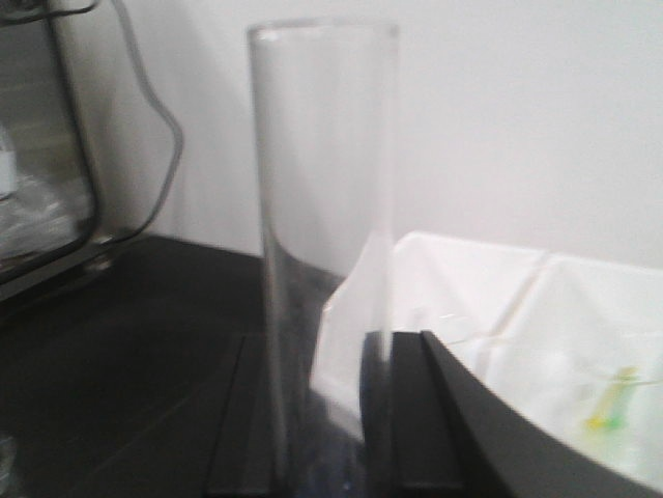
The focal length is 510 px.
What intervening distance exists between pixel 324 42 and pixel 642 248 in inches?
22.29

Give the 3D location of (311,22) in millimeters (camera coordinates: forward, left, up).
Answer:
(658, 24, 271)

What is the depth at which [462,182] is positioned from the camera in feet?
2.075

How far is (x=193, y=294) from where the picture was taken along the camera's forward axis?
0.841 metres

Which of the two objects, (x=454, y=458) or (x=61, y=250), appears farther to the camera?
(x=61, y=250)

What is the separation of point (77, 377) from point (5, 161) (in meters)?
0.347

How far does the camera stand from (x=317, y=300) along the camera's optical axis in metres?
0.091

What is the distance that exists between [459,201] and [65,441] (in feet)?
1.720

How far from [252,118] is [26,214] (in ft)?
1.233

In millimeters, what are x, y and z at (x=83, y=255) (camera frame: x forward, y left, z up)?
(876, 421, -38)

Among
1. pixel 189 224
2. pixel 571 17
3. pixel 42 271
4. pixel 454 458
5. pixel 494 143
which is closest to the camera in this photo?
pixel 454 458

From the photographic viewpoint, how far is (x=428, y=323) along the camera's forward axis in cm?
60.9

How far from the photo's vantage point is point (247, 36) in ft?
2.507

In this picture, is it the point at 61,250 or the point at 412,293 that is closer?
the point at 412,293

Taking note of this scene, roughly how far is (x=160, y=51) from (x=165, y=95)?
0.074m

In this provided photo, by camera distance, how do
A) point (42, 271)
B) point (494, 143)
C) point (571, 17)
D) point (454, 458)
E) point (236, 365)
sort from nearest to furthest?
point (454, 458) → point (236, 365) → point (571, 17) → point (494, 143) → point (42, 271)

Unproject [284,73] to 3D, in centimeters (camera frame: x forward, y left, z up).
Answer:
(8.3, 0.7, 2.6)

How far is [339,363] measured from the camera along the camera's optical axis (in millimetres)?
95

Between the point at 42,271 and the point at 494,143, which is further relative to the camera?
the point at 42,271

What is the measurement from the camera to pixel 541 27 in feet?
1.737

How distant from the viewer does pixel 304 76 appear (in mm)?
83

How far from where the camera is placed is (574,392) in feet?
1.600

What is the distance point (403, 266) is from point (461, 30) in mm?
275
